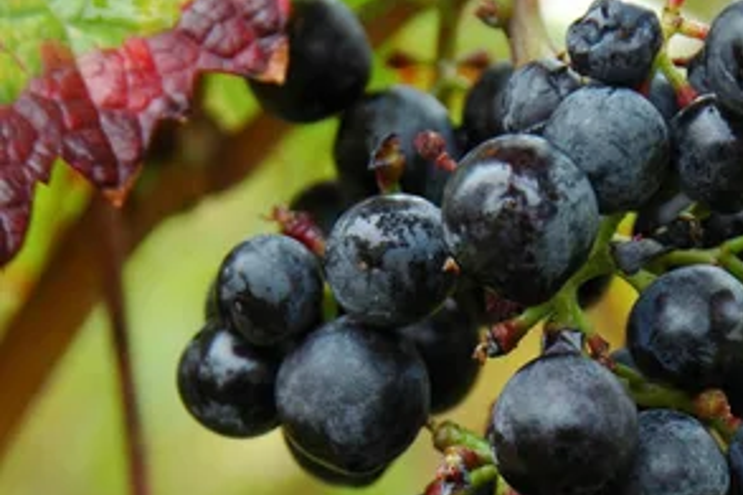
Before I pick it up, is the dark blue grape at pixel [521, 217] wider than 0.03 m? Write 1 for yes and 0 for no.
0

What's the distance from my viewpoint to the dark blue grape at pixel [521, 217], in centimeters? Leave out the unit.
23.3

